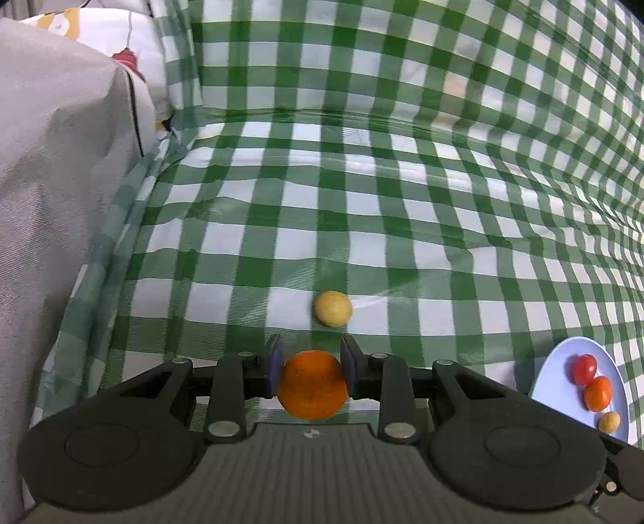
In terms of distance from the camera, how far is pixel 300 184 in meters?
0.28

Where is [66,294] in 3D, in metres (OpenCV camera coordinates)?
(-0.181, 0.019, 0.161)

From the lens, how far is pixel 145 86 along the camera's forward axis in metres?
0.21

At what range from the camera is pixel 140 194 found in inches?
9.51

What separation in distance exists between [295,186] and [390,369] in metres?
0.22

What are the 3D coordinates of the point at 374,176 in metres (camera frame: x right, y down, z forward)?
(0.063, -0.098, 0.304)

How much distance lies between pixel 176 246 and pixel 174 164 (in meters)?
0.12

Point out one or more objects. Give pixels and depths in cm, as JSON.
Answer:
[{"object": "round orange mandarin", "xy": [312, 385], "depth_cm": 13.1}]

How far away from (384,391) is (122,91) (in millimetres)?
285

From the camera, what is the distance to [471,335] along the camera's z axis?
225 mm

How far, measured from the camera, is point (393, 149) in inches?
13.21

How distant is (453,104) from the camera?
32.1cm

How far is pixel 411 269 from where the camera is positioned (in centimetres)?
24.7

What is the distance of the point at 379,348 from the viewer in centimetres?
21.3

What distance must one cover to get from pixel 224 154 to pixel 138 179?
0.10 meters

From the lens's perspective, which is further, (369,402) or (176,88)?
(176,88)

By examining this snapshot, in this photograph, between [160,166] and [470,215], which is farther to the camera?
[470,215]

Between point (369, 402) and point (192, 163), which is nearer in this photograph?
point (369, 402)
